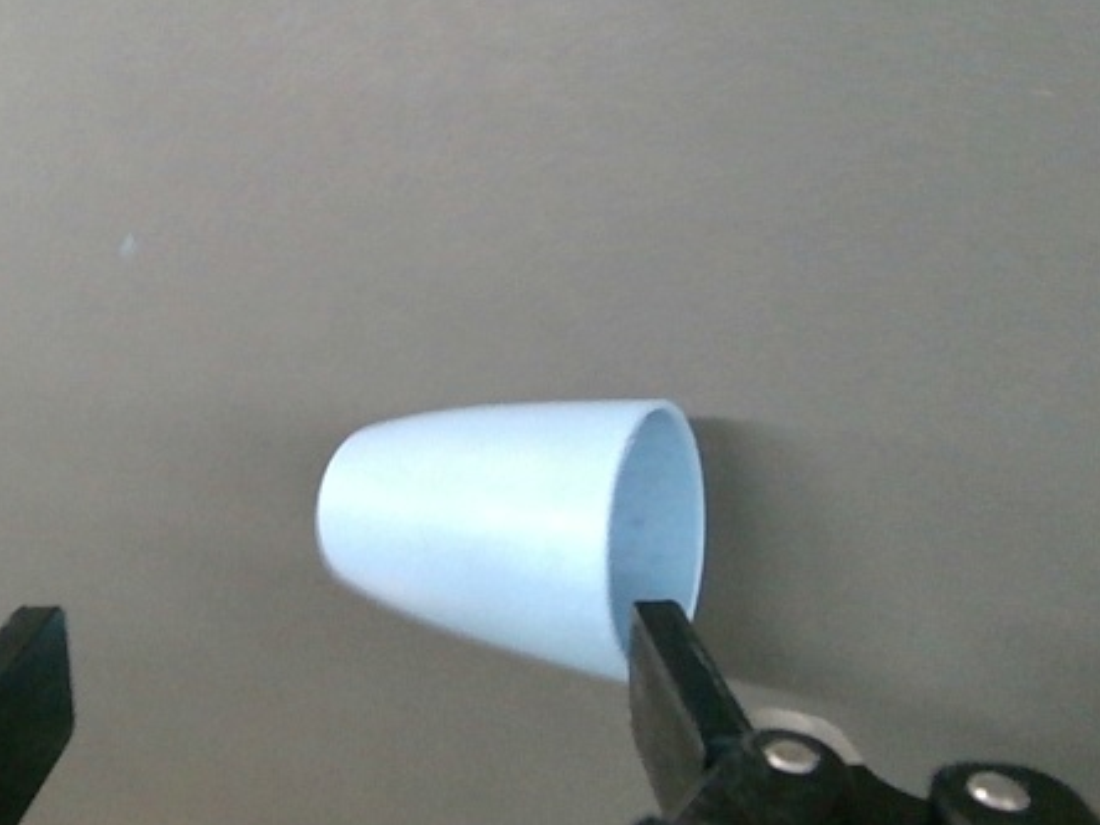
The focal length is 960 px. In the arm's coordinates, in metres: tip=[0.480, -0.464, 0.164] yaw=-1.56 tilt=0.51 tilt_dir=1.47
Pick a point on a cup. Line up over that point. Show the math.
Cup: at (504, 526)
Going straight down, the gripper lands at: (551, 533)
Offset right in the picture ≈ -0.015 m
Offset up in the picture ≈ -0.001 m
Picture right, in the arm's axes = (cos(yaw), sin(yaw)) = (cos(-1.56), sin(-1.56)) = (0.011, -1.000)
Picture up, in the arm's axes = (-sin(yaw), cos(yaw)) = (1.000, 0.011)
Move = offset right × picture right + offset up × picture up = -0.015 × (0.011, -1.000) + (-0.001) × (1.000, 0.011) = (-0.001, 0.015) m
Goal = tip + move = (0.480, -0.464) + (-0.001, 0.015) = (0.479, -0.449) m
Length of the move = √((-0.001)² + 0.015²) = 0.015 m
Lined up before moving (within 0.02 m)? 0.015 < 0.02, so yes
